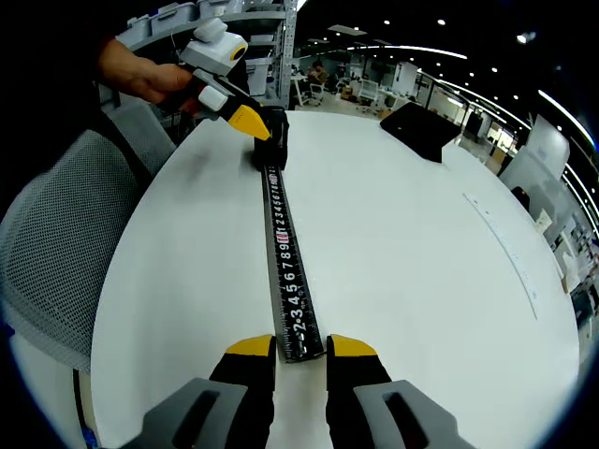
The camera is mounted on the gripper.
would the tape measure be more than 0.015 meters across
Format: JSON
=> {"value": true}
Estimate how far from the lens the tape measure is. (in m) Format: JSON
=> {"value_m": 0.117}
